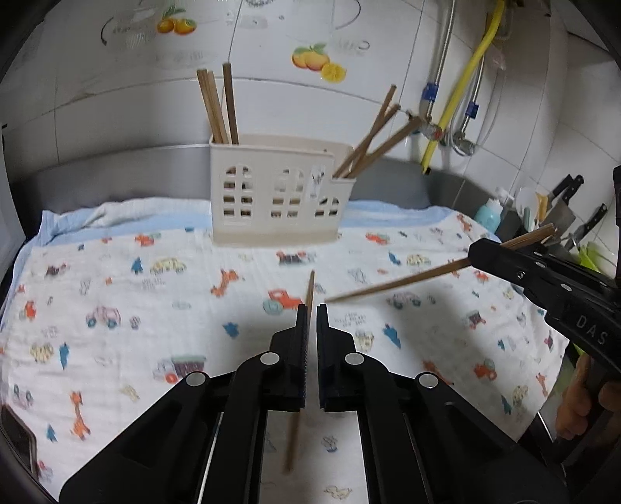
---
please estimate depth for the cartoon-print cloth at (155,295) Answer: 22.6 centimetres.
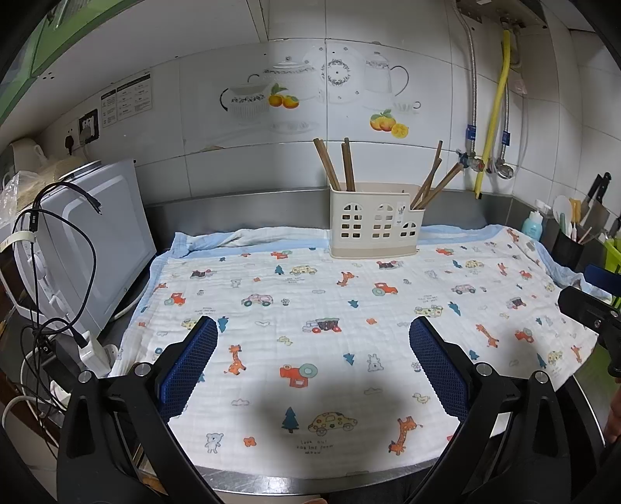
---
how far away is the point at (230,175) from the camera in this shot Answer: 50.9 centimetres.
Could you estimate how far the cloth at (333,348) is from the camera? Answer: 29.8 centimetres.
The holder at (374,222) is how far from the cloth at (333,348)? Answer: 25.2 centimetres.
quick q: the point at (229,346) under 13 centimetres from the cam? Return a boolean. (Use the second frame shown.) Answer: False
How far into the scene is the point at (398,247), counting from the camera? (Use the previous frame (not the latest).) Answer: 40.3 centimetres.
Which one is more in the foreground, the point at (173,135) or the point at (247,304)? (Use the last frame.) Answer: The point at (247,304).
